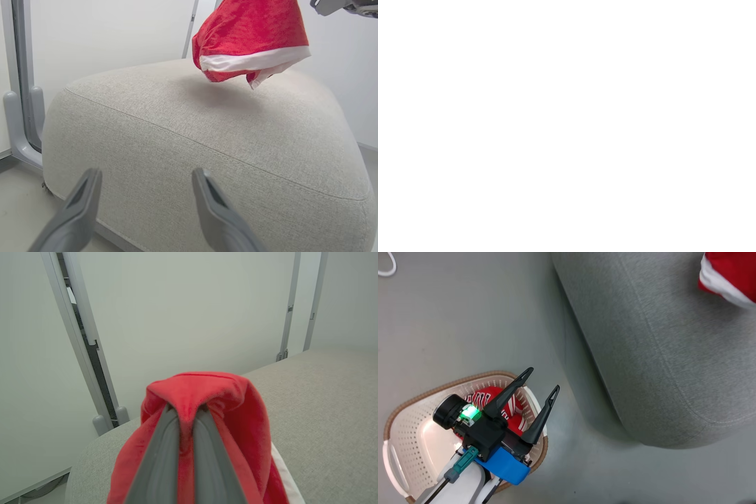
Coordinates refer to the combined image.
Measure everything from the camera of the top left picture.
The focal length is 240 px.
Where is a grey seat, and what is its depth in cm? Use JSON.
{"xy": [234, 135], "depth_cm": 32.6}
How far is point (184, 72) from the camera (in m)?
0.531
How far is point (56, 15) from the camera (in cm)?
64.2
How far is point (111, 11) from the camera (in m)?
0.809
